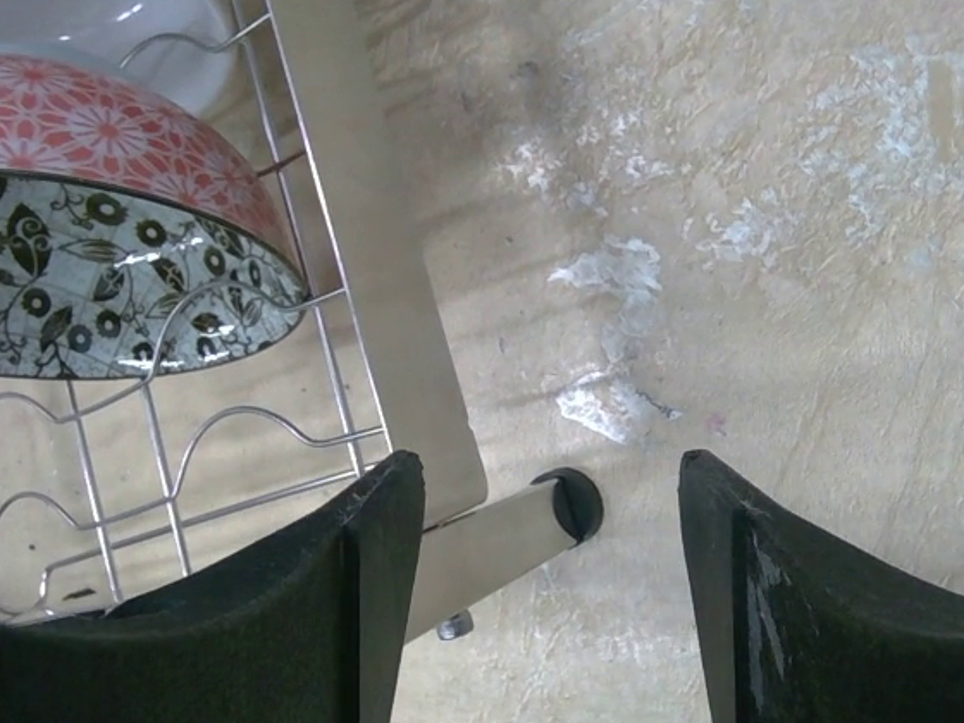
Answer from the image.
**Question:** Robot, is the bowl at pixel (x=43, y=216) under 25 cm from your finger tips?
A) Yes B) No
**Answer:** A)

